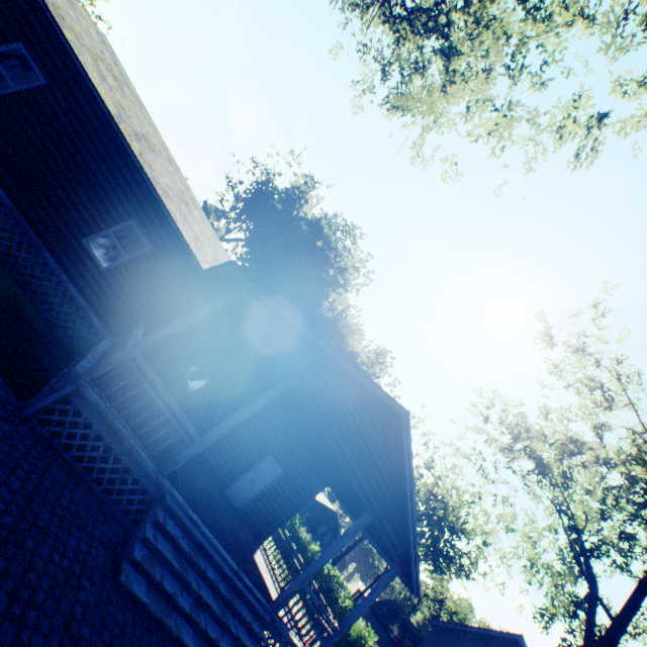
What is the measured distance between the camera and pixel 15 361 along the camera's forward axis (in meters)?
6.55

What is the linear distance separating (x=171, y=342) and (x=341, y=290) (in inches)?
1553

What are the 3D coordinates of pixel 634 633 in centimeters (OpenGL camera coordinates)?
(1245, -1241, -1296)

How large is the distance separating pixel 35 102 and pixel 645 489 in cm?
2575

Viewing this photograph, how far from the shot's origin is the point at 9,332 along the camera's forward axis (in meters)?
7.04

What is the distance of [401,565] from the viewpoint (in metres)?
10.3

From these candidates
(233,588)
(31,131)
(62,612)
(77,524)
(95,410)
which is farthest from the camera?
(31,131)

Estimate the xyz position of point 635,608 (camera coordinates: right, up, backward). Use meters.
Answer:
(12.50, -11.41, -12.97)

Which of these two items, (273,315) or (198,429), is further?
(198,429)

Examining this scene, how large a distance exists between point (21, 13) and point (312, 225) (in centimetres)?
4067

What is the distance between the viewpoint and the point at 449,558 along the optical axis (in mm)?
44000

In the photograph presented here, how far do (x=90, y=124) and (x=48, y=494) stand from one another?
395 inches

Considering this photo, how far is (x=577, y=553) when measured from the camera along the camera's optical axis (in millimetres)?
18109

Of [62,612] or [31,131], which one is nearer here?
[62,612]

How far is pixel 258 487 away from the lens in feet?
43.2

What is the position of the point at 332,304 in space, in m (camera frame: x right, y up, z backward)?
(1.22, 2.66, -45.94)

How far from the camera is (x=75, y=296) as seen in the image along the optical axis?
32.4ft

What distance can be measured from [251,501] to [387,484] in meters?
6.39

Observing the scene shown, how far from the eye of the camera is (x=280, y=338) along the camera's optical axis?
25.1 ft

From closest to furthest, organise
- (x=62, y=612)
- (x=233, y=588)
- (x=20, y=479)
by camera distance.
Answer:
1. (x=62, y=612)
2. (x=20, y=479)
3. (x=233, y=588)

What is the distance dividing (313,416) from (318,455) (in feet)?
13.2

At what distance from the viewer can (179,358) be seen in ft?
37.2

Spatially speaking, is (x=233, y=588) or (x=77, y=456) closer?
(x=77, y=456)
